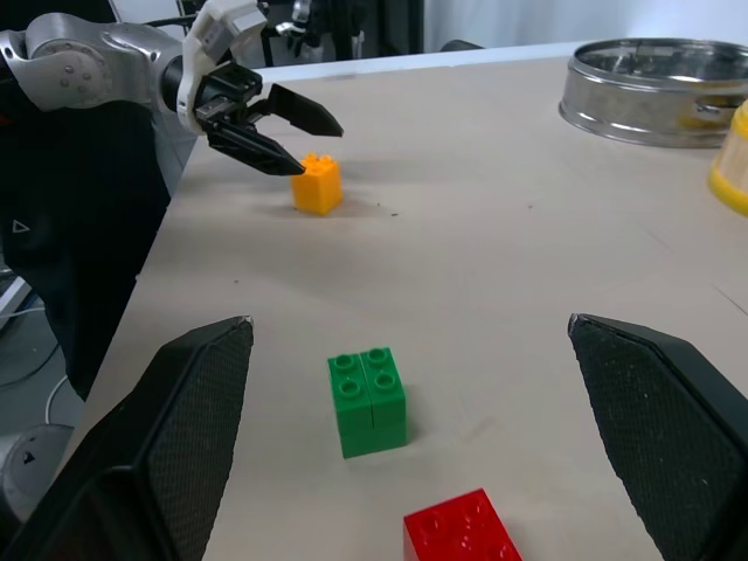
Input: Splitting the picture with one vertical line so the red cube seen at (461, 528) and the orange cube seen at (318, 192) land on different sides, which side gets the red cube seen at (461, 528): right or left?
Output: right
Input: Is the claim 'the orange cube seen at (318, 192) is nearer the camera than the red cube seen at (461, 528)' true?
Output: no
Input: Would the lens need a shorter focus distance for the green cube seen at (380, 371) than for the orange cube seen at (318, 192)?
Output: yes
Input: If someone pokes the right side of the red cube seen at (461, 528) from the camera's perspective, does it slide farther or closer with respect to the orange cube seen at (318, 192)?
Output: closer
